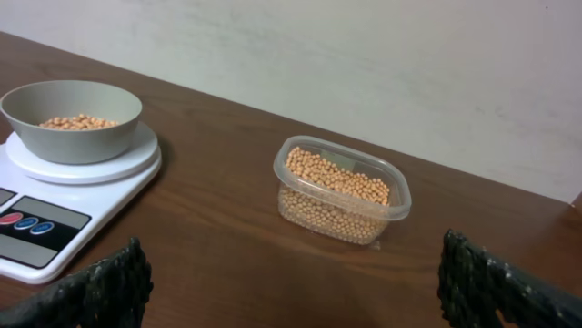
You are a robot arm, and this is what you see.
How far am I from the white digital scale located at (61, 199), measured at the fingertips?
273 mm
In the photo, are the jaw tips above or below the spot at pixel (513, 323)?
above
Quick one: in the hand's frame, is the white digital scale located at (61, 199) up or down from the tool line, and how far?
down by 72 mm
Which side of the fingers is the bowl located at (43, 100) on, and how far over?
left by 267 mm
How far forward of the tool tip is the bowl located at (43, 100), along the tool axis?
242 mm
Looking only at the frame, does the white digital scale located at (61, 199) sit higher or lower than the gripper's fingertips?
higher
